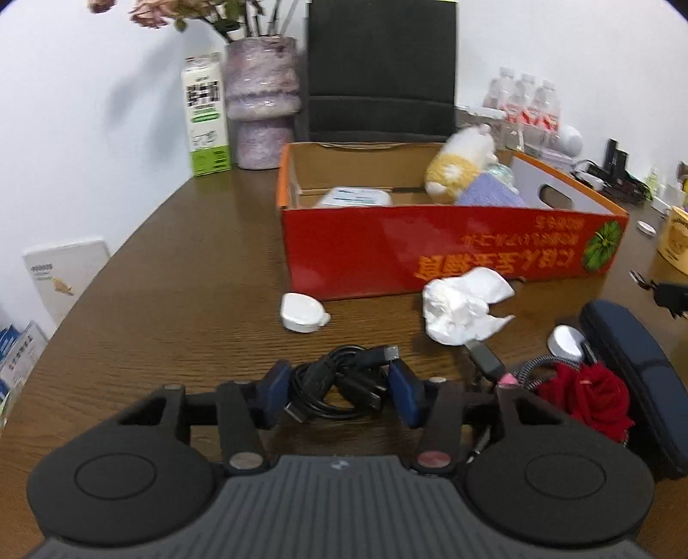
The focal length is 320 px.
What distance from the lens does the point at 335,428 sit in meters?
0.144

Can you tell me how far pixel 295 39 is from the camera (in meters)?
0.420

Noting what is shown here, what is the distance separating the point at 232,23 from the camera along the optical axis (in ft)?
1.193

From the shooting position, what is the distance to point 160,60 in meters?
0.464

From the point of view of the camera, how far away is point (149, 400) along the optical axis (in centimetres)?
8.2

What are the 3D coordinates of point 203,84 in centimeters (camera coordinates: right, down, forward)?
(-23.9, -35.3, 43.8)

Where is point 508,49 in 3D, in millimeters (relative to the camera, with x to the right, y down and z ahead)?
(366, -523, 486)

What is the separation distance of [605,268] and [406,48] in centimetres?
44.5

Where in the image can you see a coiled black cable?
(339, 385)

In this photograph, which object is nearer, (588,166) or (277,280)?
(277,280)

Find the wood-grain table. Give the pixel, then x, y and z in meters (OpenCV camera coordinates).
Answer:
[172,301], at (-0.133, 0.011, 0.228)

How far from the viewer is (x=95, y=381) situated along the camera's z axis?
160 millimetres

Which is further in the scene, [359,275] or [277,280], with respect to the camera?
[277,280]

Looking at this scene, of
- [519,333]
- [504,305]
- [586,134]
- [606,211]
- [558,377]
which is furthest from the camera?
[586,134]

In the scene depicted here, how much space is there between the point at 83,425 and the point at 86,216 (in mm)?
778

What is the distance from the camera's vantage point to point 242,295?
23.4 cm

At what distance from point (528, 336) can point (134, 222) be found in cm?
82.5

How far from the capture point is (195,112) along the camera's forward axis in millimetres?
462

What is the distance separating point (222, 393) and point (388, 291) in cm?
15.3
